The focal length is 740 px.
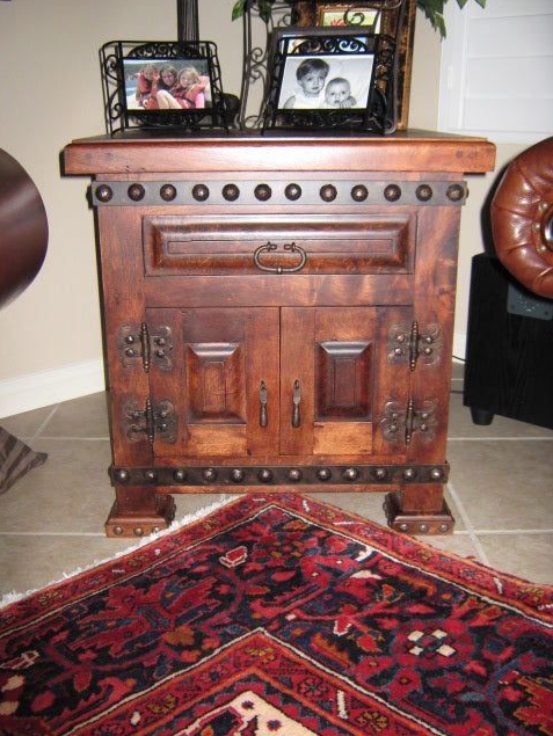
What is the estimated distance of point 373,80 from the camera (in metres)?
1.43

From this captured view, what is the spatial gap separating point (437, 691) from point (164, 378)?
2.40 ft

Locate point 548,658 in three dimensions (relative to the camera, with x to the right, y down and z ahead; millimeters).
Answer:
(419, 447, 1138)

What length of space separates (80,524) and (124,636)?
0.42 meters

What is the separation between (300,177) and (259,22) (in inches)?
46.3

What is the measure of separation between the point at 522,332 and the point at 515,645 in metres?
0.96

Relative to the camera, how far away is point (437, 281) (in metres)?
1.39

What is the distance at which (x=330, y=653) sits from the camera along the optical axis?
115 centimetres

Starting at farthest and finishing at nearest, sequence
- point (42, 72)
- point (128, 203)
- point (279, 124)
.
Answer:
point (42, 72)
point (279, 124)
point (128, 203)

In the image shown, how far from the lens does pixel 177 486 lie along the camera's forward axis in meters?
1.50

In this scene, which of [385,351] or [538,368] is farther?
[538,368]

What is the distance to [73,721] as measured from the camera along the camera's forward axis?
40.1 inches

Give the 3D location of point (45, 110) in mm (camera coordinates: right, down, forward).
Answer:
(-626, -698, 2007)

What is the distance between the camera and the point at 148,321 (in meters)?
1.40

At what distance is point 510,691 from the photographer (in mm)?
1073

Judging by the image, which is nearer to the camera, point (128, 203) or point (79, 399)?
point (128, 203)

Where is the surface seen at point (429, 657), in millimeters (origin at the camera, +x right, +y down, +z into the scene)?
(236, 446, 1141)

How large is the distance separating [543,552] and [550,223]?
27.2 inches

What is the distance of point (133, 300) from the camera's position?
139cm

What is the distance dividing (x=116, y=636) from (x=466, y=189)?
0.98 metres

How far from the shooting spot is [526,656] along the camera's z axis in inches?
45.0

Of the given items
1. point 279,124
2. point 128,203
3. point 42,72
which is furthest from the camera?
point 42,72

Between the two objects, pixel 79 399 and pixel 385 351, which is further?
pixel 79 399
